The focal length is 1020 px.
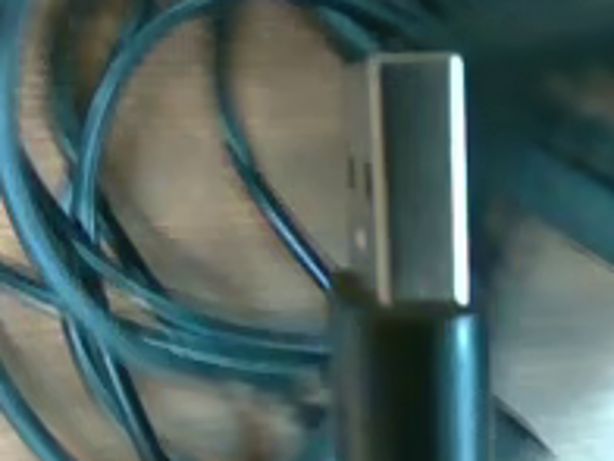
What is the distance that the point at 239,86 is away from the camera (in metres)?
0.174

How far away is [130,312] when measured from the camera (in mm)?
174

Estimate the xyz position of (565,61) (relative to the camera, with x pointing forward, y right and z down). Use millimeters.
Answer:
(121, 31, -20)

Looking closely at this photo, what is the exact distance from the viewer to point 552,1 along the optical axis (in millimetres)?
128

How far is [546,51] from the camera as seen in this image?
122 mm

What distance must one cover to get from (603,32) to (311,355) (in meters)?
0.088

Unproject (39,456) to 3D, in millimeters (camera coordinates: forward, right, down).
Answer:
(174, -44, 38)

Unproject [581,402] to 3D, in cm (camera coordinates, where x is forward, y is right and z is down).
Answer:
(21.6, 6.0, 3.8)

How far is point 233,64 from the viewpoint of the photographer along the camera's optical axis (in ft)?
0.568

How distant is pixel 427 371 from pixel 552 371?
0.148 metres

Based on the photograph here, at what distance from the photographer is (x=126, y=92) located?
0.168 meters

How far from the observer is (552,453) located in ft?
0.710

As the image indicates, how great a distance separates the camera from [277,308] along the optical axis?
0.185 metres

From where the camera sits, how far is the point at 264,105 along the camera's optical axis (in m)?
0.176
